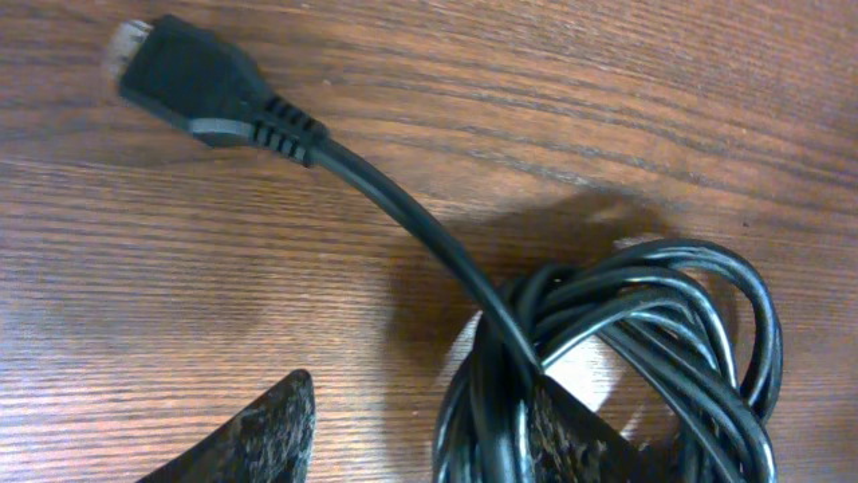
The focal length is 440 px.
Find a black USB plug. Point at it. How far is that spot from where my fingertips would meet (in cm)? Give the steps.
Where the fingertips would meet: at (425, 396), depth ≈ 9.5 cm
Black USB plug: at (189, 75), depth ≈ 9.0 cm
Ahead = object depth - fingertip depth = 9.0 - 9.5 = -0.5 cm
Right of the fingertips ≈ -4.9 cm
Down from the fingertips ≈ -6.8 cm
Total distance = √(ahead² + right² + down²) = √((-0.5)² + (-4.9)² + (-6.8)²) = 8.4 cm
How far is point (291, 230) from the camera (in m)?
0.113
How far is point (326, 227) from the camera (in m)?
0.116
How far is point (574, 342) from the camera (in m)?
0.112
